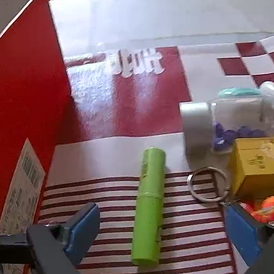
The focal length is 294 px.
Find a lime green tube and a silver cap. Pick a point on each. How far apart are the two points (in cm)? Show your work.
Lime green tube: pixel (149, 210), depth ~ 17.3 cm
Silver cap: pixel (196, 127), depth ~ 19.5 cm
Difference in the image plane ~ 5.9 cm
Depth difference = 19.5 - 17.3 = 2.2 cm
Straight-line distance = sqrt(difference in the image plane**2 + depth difference**2) = sqrt(5.9**2 + 2.2**2) = 6.3 cm
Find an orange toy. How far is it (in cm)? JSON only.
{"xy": [271, 206], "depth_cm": 15.4}
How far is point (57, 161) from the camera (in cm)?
21.6
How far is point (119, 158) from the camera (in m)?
0.217
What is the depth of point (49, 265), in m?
0.074
